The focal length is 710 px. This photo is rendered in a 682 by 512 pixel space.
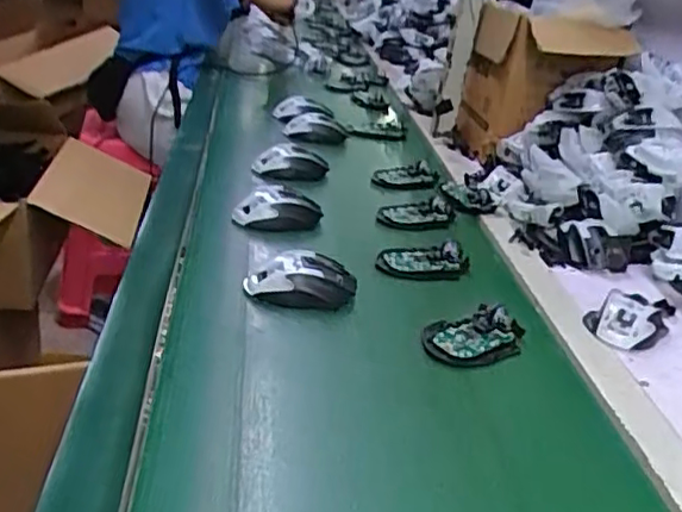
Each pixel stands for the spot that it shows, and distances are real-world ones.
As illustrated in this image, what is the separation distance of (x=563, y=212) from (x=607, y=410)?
1.482ft

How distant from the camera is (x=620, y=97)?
107.0 centimetres

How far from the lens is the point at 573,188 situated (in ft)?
3.518

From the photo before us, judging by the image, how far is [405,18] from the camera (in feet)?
7.172

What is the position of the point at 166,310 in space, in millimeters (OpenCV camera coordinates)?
(-174, 54, 703)

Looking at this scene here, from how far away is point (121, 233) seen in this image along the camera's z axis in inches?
48.07

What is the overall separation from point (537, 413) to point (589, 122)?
68.3 centimetres

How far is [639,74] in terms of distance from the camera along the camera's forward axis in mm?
1032

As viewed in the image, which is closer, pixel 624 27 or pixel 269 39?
pixel 624 27

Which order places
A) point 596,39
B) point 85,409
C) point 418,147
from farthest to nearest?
point 418,147 > point 596,39 > point 85,409

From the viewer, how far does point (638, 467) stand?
589 mm

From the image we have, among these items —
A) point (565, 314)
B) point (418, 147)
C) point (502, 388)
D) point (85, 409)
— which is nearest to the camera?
point (85, 409)

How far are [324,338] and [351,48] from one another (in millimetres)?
1682

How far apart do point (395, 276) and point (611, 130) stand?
45.5 cm

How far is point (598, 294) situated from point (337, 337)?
33.6 centimetres

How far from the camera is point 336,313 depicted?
733 millimetres

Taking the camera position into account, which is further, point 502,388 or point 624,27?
point 624,27

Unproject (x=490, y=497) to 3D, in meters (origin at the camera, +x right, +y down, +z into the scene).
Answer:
(0.112, 0.180, 0.529)

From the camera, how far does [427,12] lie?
2115 millimetres

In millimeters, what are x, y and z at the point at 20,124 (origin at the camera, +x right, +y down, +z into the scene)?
(-636, -261, 1408)

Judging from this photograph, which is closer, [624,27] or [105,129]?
[624,27]

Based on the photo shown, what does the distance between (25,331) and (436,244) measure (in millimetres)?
1017

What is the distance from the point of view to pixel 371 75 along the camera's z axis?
1778 millimetres
